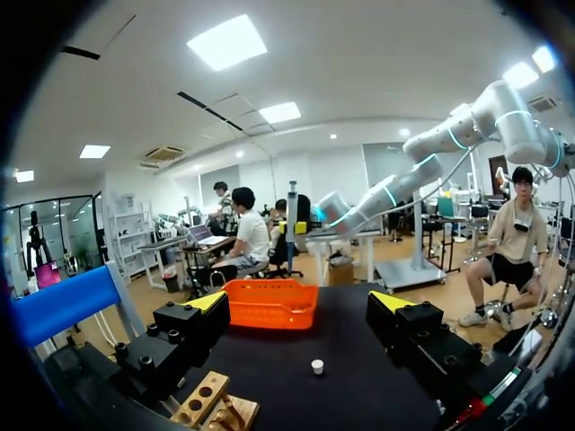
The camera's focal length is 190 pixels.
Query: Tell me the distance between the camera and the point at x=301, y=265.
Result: 3.24 m
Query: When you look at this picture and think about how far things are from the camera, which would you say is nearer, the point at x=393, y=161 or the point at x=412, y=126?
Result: The point at x=412, y=126
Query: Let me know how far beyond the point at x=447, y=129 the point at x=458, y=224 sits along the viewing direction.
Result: 2.67 m
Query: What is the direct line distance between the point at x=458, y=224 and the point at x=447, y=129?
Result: 4.10 m
